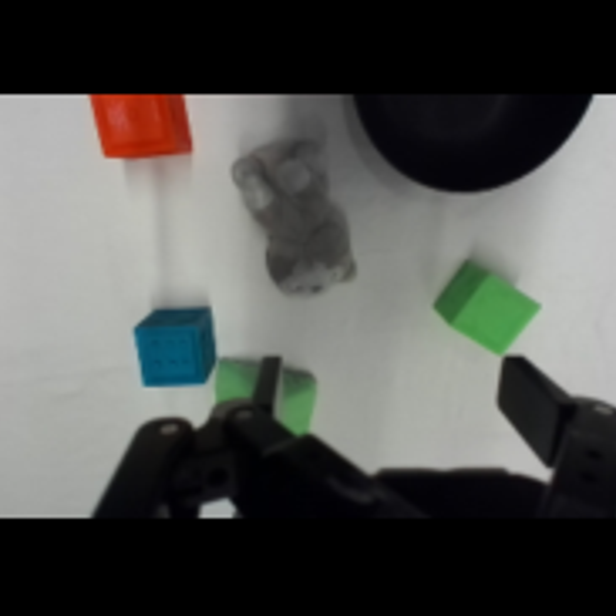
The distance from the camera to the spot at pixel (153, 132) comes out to 30.2 cm.
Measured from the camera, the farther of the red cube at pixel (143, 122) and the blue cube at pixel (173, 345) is the blue cube.
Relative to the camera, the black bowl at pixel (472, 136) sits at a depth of 34.1 cm.
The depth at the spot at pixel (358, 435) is 43.0 cm.
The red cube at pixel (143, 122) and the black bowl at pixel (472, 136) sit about 26.2 cm from each other.
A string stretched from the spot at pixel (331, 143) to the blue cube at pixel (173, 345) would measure 22.1 cm.
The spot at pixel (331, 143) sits 34.9 cm from the camera.
